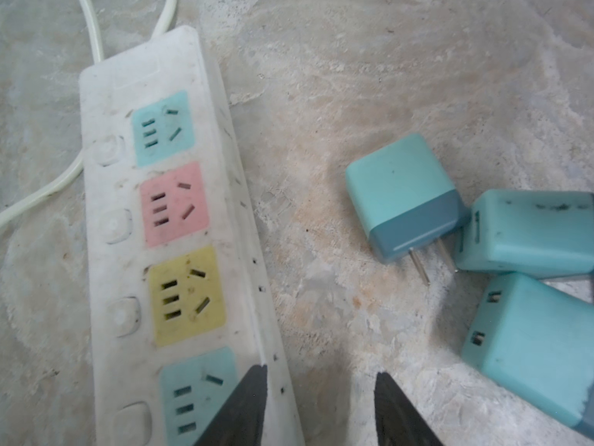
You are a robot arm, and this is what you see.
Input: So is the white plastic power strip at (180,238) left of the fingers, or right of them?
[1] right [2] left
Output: [2] left
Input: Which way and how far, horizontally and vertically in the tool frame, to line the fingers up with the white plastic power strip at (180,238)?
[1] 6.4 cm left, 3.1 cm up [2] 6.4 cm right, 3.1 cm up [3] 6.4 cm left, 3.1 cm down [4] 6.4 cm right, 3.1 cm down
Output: [1] 6.4 cm left, 3.1 cm up
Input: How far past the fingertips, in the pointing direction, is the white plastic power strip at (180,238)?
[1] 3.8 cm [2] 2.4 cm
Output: [1] 3.8 cm
